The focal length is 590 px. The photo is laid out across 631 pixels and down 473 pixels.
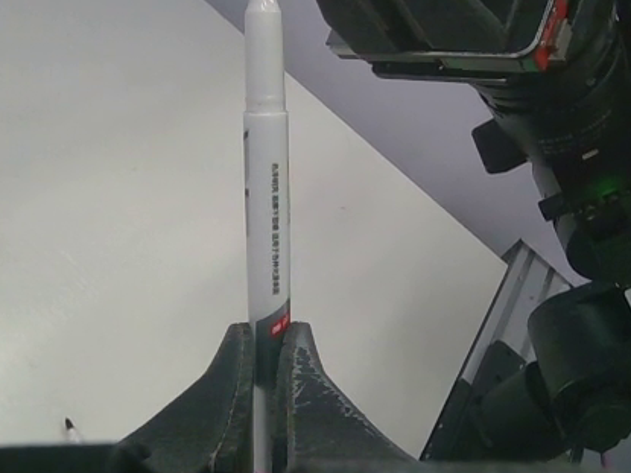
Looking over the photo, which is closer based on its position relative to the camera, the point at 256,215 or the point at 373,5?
the point at 256,215

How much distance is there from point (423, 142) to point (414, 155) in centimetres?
2.0

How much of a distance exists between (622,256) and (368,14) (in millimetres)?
183

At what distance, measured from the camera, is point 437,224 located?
64.1 cm

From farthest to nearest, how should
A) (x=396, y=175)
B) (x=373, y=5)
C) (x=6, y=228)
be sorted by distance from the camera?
(x=396, y=175)
(x=6, y=228)
(x=373, y=5)

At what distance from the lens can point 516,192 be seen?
68.1 cm

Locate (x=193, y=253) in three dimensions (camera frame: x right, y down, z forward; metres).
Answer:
(-0.089, 0.012, 0.429)

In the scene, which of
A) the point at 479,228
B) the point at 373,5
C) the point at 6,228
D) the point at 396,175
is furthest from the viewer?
the point at 479,228

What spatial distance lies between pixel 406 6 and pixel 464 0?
0.048 ft

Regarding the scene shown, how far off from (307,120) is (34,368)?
411 mm

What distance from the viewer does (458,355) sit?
1.676 ft

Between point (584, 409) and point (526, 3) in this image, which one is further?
point (584, 409)

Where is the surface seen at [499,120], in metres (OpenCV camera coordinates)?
(0.080, -0.050, 0.257)

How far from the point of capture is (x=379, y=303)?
0.502m

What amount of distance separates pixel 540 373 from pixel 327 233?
0.694 feet

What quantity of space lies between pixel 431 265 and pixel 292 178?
0.160 m

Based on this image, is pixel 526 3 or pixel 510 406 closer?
pixel 526 3

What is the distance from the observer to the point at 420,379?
465mm

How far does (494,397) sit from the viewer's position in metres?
0.440

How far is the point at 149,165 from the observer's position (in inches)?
18.40

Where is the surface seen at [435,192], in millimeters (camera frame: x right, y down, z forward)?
(146, -54, 722)

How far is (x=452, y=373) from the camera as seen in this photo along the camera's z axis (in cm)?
49.1

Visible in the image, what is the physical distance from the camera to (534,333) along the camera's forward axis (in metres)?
0.410
